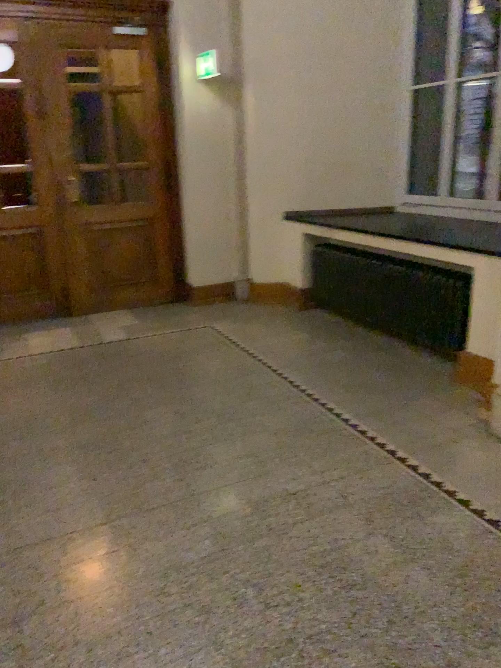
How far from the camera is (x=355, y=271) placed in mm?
4848

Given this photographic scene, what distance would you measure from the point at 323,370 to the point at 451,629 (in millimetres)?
2246

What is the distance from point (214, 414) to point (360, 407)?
89 centimetres

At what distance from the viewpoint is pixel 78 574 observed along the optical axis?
2100 mm

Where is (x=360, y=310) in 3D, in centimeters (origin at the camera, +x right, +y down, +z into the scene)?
(97, -14, 489)

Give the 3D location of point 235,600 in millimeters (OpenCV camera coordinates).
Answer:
(-51, 960, 1951)

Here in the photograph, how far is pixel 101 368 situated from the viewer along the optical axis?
412 centimetres

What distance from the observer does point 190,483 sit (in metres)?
2.67

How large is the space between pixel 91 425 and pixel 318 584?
1.75 metres

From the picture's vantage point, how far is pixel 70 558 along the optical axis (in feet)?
7.15

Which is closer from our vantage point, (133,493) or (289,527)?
(289,527)

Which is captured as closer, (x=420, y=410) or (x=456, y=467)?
(x=456, y=467)

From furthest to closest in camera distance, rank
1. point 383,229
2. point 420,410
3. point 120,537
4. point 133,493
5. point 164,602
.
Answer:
point 383,229 → point 420,410 → point 133,493 → point 120,537 → point 164,602

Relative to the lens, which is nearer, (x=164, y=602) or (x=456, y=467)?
(x=164, y=602)

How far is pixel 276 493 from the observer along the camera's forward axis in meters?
2.56

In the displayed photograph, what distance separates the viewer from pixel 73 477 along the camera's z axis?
2.73 m

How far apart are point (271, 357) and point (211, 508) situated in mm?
1868

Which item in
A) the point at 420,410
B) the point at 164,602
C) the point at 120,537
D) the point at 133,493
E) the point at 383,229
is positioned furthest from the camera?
the point at 383,229

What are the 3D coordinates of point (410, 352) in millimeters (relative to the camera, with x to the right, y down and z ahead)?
(1223, 195, 4242)

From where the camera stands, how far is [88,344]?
4629mm

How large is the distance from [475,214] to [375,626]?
159 inches

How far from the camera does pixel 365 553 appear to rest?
7.07 feet

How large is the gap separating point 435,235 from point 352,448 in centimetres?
211
